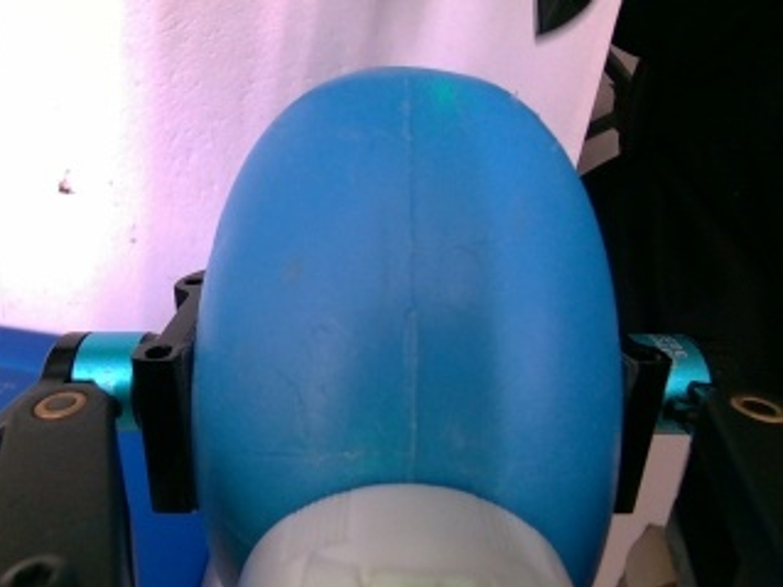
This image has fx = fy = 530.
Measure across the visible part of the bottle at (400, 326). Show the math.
Physical span ≈ 5.9 cm
Edge pixels: (201, 324), (618, 330)
Apparent span = √((618 − 201)² + (330 − 324)²) = 417 px
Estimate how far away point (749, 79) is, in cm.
31.2
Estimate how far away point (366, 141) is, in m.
0.075
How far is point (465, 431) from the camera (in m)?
0.064
